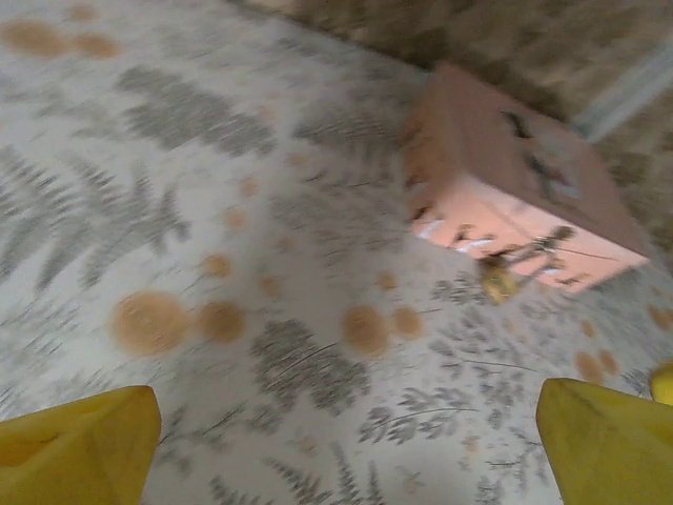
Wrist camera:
[request] For this photo, is the padlock at (496, 281) or the surface at (628, 158) closer to the camera? Tell me briefly.
[reply] The padlock at (496, 281).
[request] Which object has the greater depth, the surface at (393, 77) or the surface at (240, 71)? Tell me briefly.
[reply] The surface at (393, 77).
[request] Distance from camera: which is greater, the surface at (373, 52) or the pink box at (506, 168)? Answer in a sentence.
[reply] The surface at (373, 52) lies farther out.
[request] is the surface at (487, 138) more distant from the lens than the surface at (181, 348)
True or false?
[reply] true
